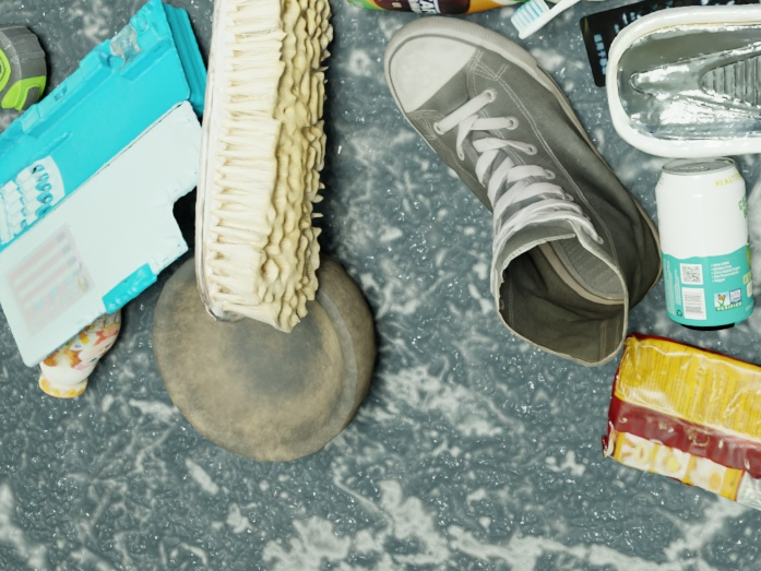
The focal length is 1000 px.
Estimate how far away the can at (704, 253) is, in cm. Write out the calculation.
Edges: (698, 159), (711, 328)
Actual size parallel to the image plane ≈ 10.6 cm
Size in pixels = √((711 - 698)² + (328 - 159)²) = 169 px
Distance = focal length × actual size / size in pixels = 1000 × 10.6 / 169 = 62.7 cm
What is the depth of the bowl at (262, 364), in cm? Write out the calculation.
Edges: (154, 356), (376, 356)
Actual size parallel to the image plane ≈ 16.0 cm
Size in pixels = 376 - 154 = 222 px
Distance = focal length × actual size / size in pixels = 1000 × 16.0 / 222 = 72.1 cm
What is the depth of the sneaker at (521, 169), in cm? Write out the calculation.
Edges: (438, 17), (605, 363)
Actual size parallel to the image plane ≈ 23.4 cm
Size in pixels = √((605 - 438)² + (363 - 17)²) = 384 px
Distance = focal length × actual size / size in pixels = 1000 × 23.4 / 384 = 60.9 cm
